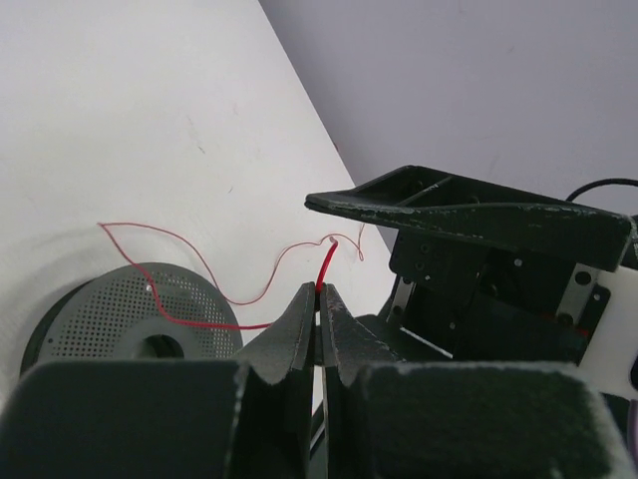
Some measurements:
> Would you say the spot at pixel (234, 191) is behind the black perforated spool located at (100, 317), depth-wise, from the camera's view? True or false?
true
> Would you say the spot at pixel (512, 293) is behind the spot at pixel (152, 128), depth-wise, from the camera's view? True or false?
false
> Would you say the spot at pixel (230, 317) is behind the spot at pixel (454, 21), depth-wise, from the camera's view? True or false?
false
